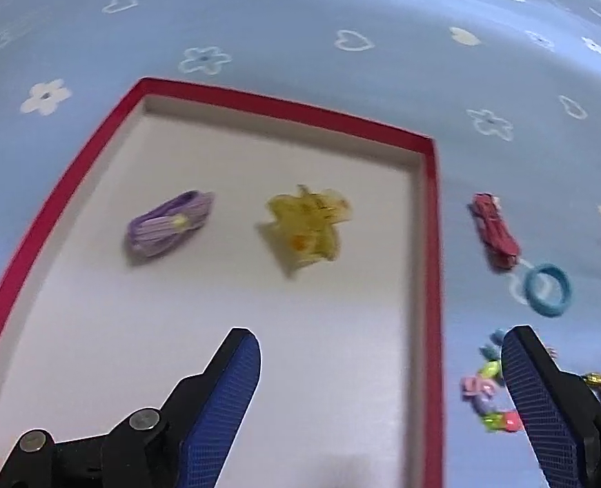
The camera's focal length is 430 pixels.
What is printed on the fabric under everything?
It has white flowers and hearts on it.
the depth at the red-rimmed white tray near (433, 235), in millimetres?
Somewhere near 225 millimetres.
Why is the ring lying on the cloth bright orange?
The ring isn't orange; it's teal.
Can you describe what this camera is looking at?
A shallow white tray with a red rim sits on a light blue cloth, holding a purple bundle and a crumpled yellow item. To its right on the cloth are a reddish bundle, a teal ring and some small multicoloured pieces. Two dark gripper fingers reach in from the bottom of the view.
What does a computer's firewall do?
It filters network traffic to block unwanted connections.
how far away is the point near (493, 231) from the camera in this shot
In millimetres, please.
The depth is 254 millimetres.
